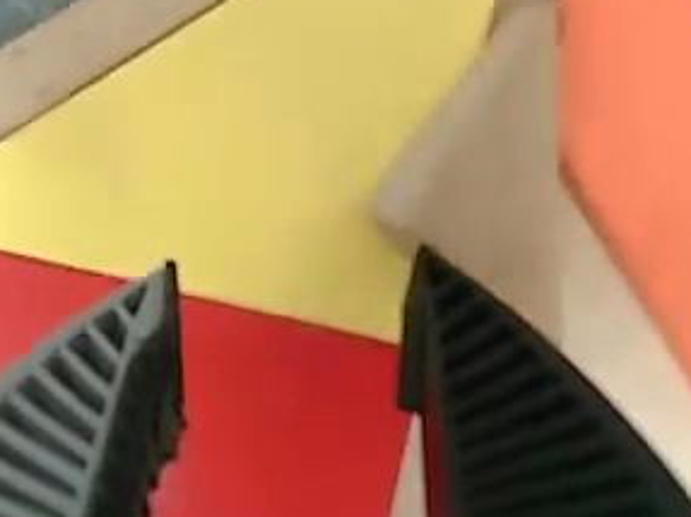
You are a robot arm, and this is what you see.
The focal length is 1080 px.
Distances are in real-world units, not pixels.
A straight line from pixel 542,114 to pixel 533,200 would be 0.011 m long.
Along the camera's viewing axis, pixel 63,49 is 0.138 m out.
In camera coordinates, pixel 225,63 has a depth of 0.140 m.
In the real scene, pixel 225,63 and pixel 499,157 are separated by 0.038 m, point to point.
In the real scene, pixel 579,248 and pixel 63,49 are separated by 0.073 m, point to point.
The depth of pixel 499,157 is 0.141 m.
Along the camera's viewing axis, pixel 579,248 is 0.147 m out.
